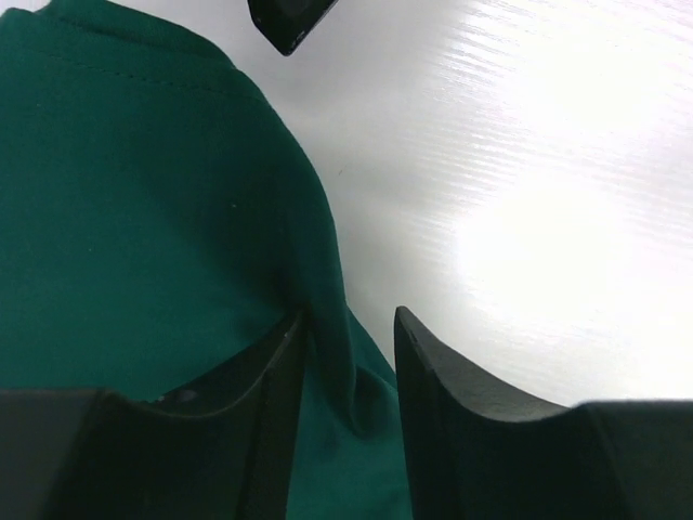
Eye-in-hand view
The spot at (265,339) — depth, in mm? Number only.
117
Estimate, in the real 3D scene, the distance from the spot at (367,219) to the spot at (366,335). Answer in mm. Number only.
51
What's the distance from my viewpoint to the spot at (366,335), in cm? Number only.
18.7
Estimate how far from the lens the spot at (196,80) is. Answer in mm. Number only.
140
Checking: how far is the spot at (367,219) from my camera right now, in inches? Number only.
7.4
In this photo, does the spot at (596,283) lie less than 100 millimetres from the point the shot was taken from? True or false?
false
